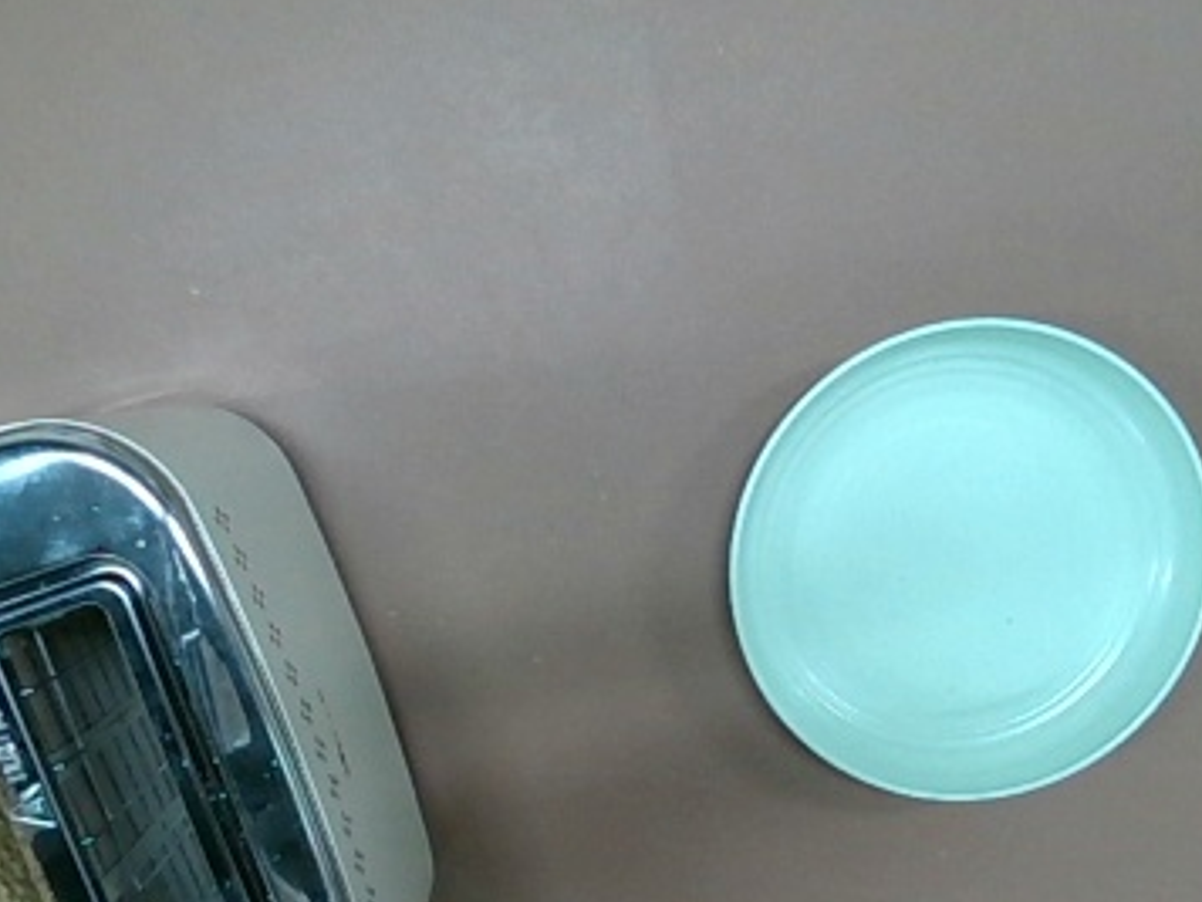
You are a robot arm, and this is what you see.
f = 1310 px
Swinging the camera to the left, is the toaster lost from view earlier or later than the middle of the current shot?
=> later
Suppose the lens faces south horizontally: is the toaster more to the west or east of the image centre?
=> east
